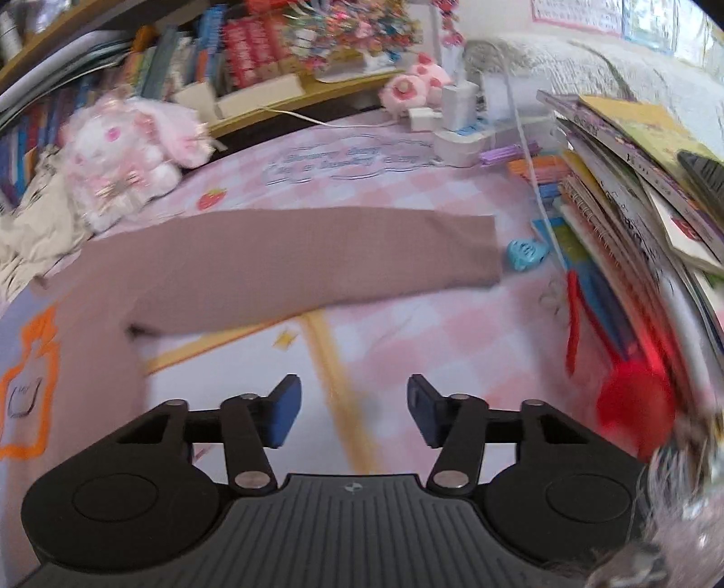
### Could you estimate how far the spot at pixel [517, 34] is from the camera?
[A] 98 inches [B] 20 inches [C] 58 inches [D] 34 inches
B

### What's the difference between how far the spot at pixel [145, 296] is and how far the spot at pixel [107, 475] is from the camera?
[A] 12 inches [B] 8 inches
B

### I want to know how far the spot at pixel [104, 332] is from the camera.
[A] 6 inches [B] 10 inches
B

### Estimate the distance from the camera to the spot at pixel [166, 324].
[A] 6 inches [B] 10 inches [C] 4 inches [D] 2 inches
B

### Between the spot at pixel [511, 553] and the spot at pixel [468, 125], which is further from where the shot was taken?
[A] the spot at pixel [511, 553] [B] the spot at pixel [468, 125]
B

### I'm wondering how far the spot at pixel [104, 332] is from the spot at pixel [511, 553].
[A] 4 inches [B] 13 inches [C] 7 inches
B

